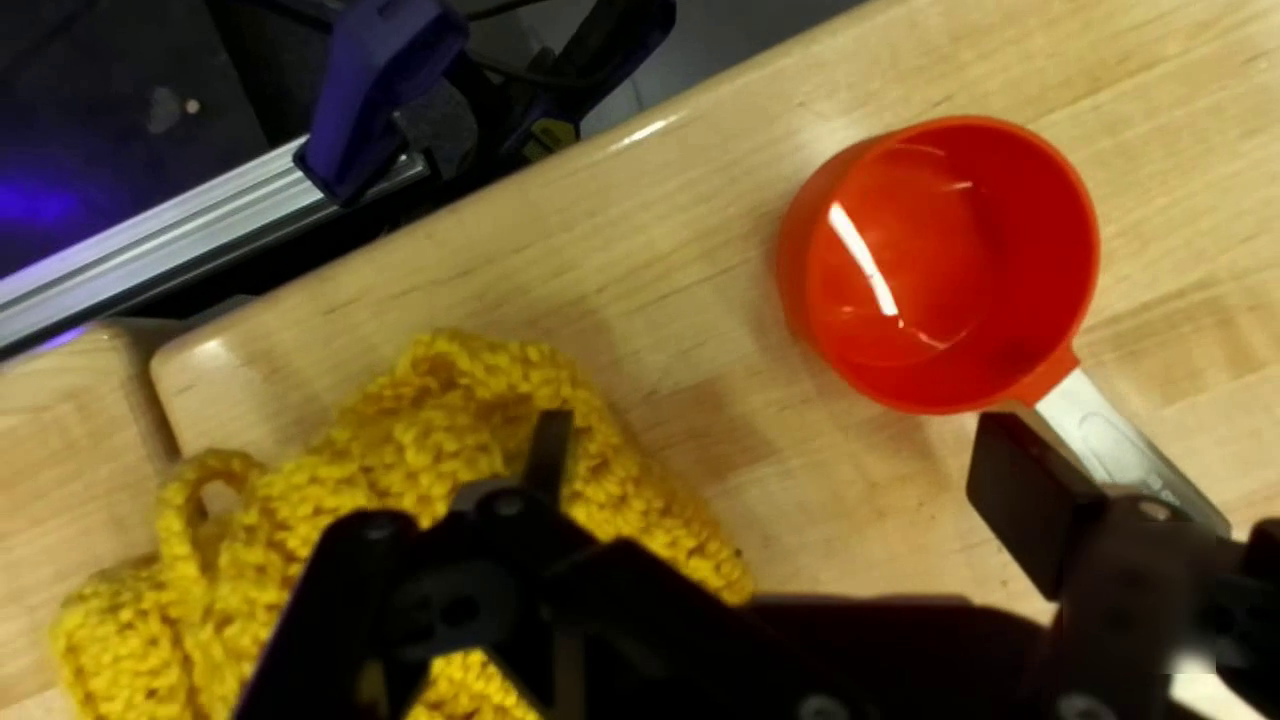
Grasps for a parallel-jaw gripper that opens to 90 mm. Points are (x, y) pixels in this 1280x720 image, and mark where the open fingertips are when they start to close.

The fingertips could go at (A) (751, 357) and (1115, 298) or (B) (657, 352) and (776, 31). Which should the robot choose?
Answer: A

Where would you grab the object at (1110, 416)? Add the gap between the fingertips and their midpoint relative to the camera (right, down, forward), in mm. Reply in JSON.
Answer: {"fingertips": [[840, 436], [1022, 120]], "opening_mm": 90, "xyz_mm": [72, -20, 184]}

